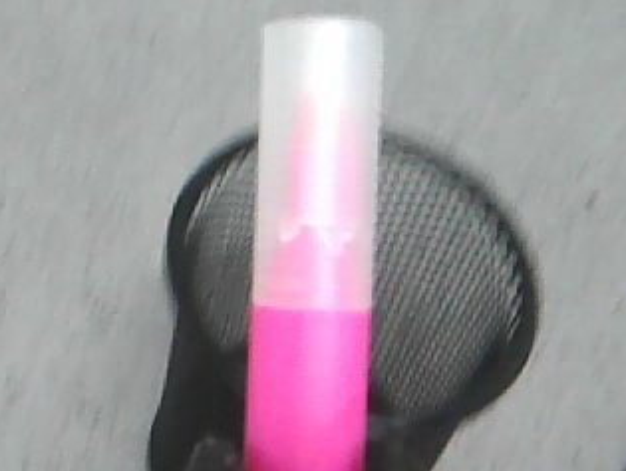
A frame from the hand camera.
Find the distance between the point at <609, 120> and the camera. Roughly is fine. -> 443mm.
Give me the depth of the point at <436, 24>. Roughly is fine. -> 462mm.
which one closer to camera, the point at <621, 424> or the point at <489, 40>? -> The point at <621, 424>.
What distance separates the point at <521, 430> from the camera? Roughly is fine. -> 324mm.
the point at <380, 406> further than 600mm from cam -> Nope.
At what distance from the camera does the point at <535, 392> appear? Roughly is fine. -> 335mm.
